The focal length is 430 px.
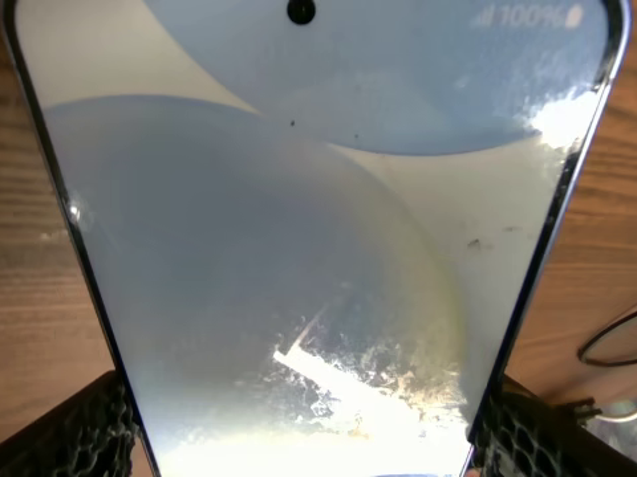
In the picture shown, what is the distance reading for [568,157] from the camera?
2.37 inches

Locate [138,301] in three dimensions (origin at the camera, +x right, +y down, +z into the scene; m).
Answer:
(-0.031, 0.011, 0.073)

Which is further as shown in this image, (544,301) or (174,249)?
(544,301)

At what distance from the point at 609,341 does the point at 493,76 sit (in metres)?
0.371

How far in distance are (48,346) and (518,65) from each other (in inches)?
6.34

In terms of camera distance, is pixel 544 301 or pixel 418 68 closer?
pixel 418 68

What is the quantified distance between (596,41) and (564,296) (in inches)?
8.75

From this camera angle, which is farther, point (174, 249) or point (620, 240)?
point (620, 240)

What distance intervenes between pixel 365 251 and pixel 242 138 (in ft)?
0.083

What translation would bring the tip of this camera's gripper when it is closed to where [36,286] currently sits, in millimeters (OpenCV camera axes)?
(-79, -20, 27)

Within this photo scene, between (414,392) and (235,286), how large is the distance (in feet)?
0.134

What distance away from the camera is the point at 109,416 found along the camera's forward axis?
0.080 meters

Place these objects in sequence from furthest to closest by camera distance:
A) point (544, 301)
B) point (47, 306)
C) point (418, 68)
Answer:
point (544, 301), point (47, 306), point (418, 68)

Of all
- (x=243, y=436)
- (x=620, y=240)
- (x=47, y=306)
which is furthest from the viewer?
(x=620, y=240)

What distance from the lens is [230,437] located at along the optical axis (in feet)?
0.297

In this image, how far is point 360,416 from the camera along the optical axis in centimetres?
8.7

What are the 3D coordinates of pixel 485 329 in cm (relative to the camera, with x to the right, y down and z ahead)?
(2.9, 1.6, 7.6)

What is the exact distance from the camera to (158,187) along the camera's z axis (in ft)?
0.206

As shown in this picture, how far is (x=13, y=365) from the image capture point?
0.488 feet

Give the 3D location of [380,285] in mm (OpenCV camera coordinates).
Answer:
(10, 8, 71)

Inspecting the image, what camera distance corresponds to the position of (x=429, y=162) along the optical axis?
60 millimetres

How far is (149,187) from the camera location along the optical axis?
0.063 m

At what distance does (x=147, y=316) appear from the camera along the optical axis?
0.074m

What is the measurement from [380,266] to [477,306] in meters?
0.019

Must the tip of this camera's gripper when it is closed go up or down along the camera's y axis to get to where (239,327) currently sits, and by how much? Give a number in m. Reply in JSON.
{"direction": "up", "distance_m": 0.018}

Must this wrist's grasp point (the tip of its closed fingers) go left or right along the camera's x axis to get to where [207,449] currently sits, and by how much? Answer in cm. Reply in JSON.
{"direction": "left", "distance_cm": 2.2}

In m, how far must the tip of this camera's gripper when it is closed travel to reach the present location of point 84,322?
0.089
